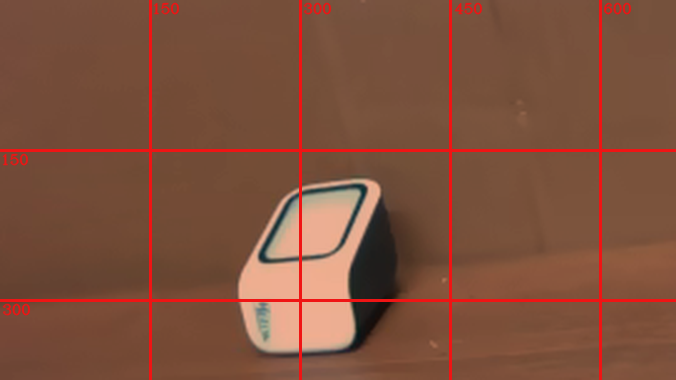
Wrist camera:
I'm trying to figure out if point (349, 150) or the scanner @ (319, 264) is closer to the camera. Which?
The scanner @ (319, 264) is nearer the lens.
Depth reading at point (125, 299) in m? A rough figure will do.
Maybe 0.83 m.
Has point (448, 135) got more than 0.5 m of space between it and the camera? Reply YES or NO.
YES
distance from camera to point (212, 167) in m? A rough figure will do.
Around 0.76 m.
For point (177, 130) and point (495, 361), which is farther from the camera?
Probably point (177, 130).
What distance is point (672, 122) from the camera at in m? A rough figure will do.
I'd say 0.56 m.
